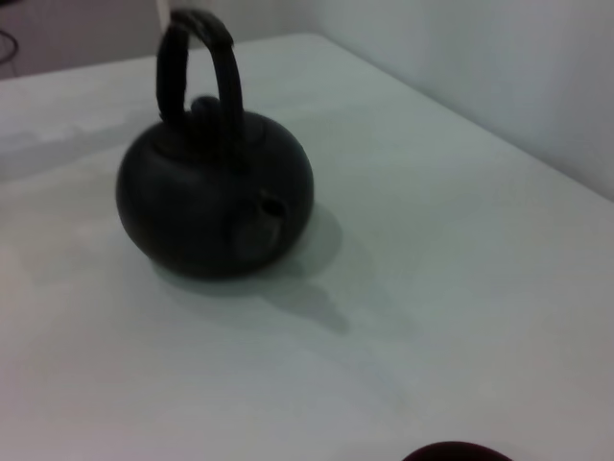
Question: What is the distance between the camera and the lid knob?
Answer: 0.36 m.

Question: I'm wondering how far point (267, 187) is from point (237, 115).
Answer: 0.05 m.

